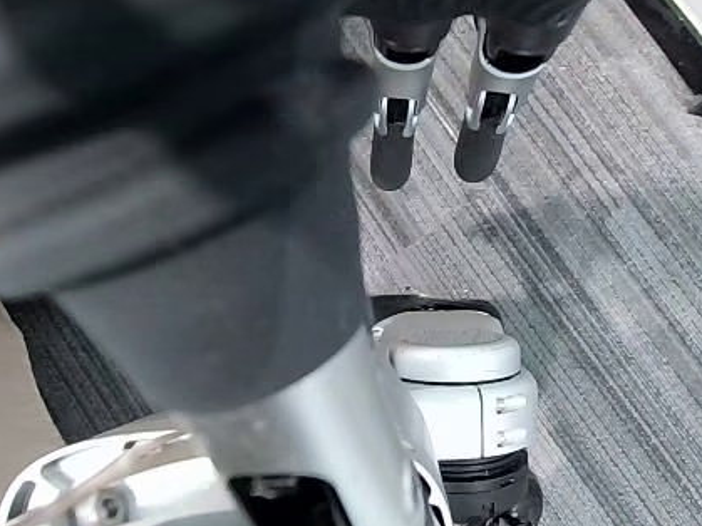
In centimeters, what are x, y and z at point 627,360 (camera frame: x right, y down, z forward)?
(30.3, 10.8, 54.8)

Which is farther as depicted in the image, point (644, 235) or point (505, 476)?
point (644, 235)

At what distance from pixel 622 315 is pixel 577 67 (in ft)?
0.943

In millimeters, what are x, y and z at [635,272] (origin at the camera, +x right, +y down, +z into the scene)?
(315, 10, 556)

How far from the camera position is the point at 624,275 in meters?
0.558

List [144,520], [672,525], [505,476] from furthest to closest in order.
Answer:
[672,525], [505,476], [144,520]

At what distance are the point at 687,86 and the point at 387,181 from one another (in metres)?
0.549

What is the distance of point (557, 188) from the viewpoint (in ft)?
1.898

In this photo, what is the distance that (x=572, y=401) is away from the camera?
554 mm

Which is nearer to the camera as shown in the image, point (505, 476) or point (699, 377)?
point (505, 476)

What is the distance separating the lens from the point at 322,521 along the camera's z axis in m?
0.067

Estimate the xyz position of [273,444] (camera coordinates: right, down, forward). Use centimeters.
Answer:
(-1.0, 2.3, 6.4)

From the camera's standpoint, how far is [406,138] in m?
0.163

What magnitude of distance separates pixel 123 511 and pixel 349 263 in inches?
1.64

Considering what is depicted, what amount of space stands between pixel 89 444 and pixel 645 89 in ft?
2.134

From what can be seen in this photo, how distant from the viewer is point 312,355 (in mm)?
64

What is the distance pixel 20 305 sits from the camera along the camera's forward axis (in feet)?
2.116

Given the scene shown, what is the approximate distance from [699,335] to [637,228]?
0.132 m

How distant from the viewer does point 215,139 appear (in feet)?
0.180

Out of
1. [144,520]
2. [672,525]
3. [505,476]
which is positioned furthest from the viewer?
[672,525]

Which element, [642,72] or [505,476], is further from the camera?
[642,72]

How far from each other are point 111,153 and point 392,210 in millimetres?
563

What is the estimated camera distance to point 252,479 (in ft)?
0.217
